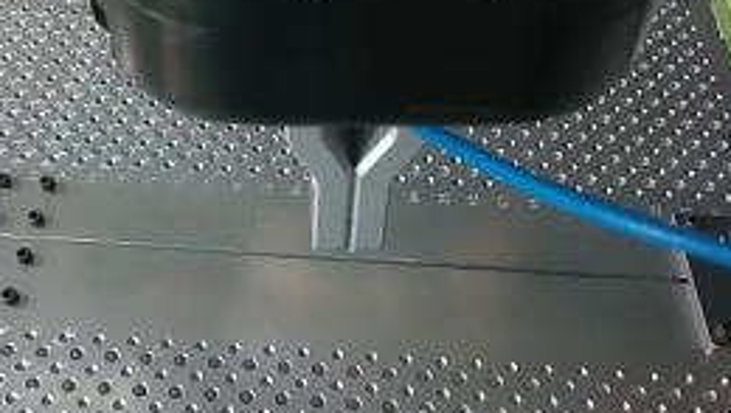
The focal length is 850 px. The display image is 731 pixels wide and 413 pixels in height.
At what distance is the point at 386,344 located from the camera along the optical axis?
50.7 centimetres

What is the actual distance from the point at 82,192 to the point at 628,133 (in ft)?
1.275

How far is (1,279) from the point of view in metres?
0.509

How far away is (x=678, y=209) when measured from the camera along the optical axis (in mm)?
597

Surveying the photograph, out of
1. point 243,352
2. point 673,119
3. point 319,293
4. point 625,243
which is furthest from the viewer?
point 673,119

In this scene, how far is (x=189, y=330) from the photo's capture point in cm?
50.0

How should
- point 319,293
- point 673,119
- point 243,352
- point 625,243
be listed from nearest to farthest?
point 243,352 → point 319,293 → point 625,243 → point 673,119

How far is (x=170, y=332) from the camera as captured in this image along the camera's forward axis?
0.498 metres

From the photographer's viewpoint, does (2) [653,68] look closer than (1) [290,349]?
No

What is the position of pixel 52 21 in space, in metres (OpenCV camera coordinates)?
(-0.251, -0.149, 0.664)

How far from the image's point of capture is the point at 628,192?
60.2 centimetres

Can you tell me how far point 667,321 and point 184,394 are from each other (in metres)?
0.292

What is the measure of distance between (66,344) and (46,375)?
0.071ft

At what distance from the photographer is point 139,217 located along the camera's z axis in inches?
21.59

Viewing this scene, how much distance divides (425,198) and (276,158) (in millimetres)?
107

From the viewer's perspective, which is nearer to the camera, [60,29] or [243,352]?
[243,352]

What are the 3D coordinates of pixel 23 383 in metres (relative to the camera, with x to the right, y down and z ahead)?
(-0.191, 0.100, 0.467)

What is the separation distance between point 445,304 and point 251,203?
0.470 feet

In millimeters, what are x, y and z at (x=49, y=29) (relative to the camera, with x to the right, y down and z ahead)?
(-251, -141, 657)

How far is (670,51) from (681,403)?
0.313m

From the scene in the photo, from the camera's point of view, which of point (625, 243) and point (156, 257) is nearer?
point (156, 257)

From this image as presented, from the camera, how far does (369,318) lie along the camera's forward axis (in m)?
0.518

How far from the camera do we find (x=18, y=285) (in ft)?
1.664
